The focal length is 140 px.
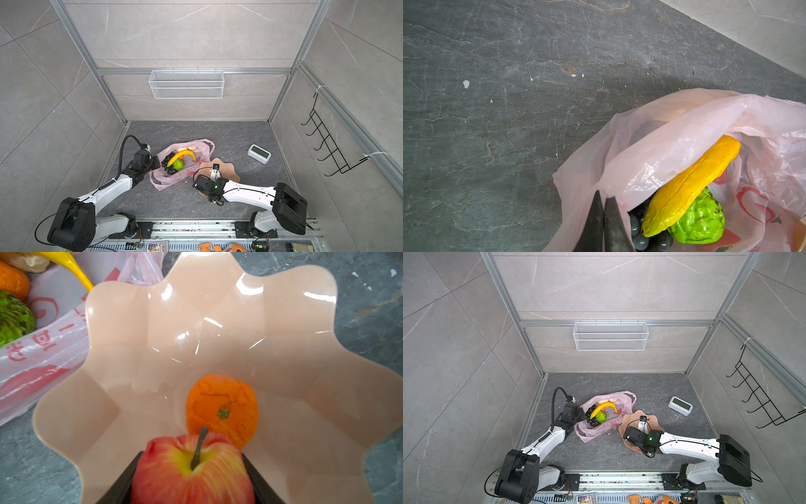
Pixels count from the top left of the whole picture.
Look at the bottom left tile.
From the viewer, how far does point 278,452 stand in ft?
0.445

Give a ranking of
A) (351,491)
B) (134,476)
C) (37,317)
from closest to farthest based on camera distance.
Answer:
(134,476)
(351,491)
(37,317)

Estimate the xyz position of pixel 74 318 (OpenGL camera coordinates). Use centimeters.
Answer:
(-10.3, 4.9, -12.3)

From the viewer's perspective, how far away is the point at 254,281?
5.04 inches

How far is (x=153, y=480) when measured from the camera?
6.1cm

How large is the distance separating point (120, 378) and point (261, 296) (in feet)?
0.501

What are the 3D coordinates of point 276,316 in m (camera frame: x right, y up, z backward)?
(0.079, 0.054, -0.134)

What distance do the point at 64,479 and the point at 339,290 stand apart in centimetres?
39.4

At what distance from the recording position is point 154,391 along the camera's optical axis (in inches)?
6.18

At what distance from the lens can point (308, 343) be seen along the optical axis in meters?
0.127

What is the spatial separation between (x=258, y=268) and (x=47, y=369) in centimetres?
25.7

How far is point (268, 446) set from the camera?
0.141 meters

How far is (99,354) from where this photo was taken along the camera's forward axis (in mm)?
125

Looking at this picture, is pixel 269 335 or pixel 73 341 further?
pixel 269 335

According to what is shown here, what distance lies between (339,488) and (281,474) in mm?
38

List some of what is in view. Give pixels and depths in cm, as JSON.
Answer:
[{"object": "red apple", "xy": [191, 471], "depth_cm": 6.6}, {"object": "peach wavy dish", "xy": [217, 317], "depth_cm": 14.8}, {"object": "orange tangerine", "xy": [221, 399], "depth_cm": 11.6}]

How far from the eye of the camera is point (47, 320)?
0.606 feet

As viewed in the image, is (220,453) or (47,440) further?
(47,440)
